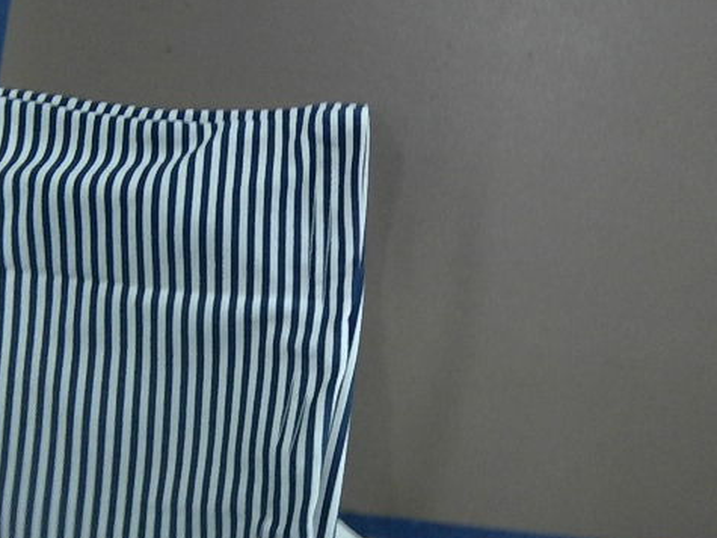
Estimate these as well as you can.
Determine the distance from the surface at (366,523) to the surface at (542,216). Reply in plain English. -> I'd say 0.143 metres.
How far away does the surface at (366,523) sit from the point where this was shot? Reply in plain English. -> Approximately 0.279 metres.
Find the distance between the surface at (319,452) and the camera. Reply in plain English. -> Roughly 0.262 metres.
the depth at the surface at (542,216)? Reply in plain English. -> Maybe 0.291 metres.
What is the true 3D distance from the surface at (270,343) to the surface at (612,446)? Reply in plain English. -> Around 0.143 metres, point to point.
How far is the surface at (430,215) from where the picture was taken? Reply in plain English. -> Roughly 0.289 metres.
